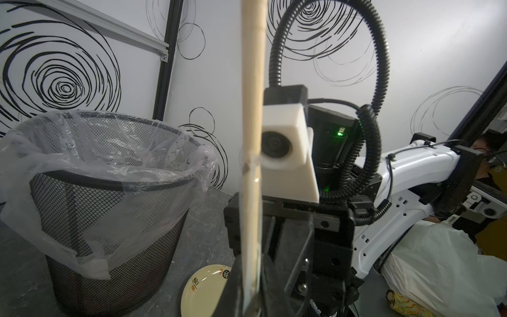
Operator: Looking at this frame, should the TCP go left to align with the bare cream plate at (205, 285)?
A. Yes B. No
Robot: A.
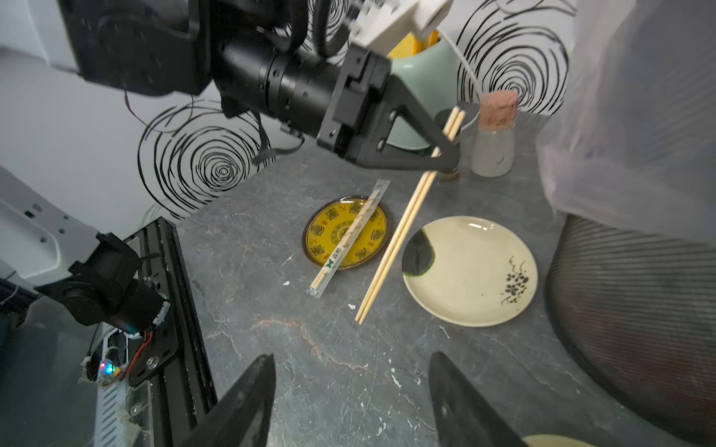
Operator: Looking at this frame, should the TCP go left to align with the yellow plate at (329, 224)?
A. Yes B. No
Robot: A.
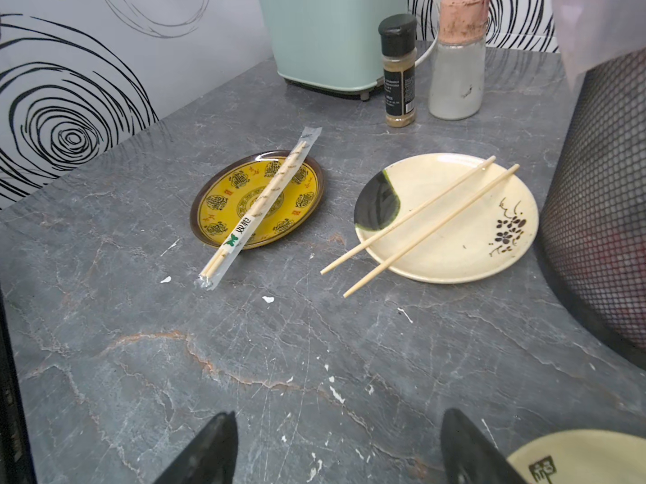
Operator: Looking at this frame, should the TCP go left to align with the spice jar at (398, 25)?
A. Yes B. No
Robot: B.
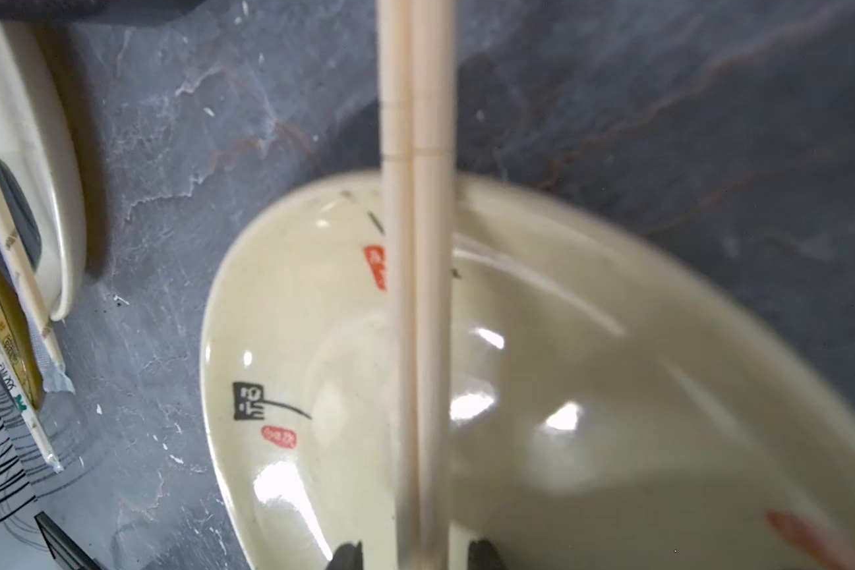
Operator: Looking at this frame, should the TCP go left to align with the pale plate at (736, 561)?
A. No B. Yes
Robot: A.
